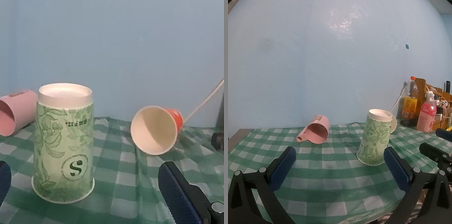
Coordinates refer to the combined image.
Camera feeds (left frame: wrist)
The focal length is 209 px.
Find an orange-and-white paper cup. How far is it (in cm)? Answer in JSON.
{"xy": [156, 128], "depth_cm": 39.1}
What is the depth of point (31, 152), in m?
0.339
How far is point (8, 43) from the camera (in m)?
0.462
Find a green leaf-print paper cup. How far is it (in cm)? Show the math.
Location: (64, 147)
Opposite edges: (34, 143), (93, 143)
Size in the image = 93 − 34 = 59 px
Physical size ≈ 6.7 cm
Depth = focal length × physical size ÷ size in the image = 209 × 6.7 ÷ 59 = 23.7 cm
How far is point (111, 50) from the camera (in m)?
0.443
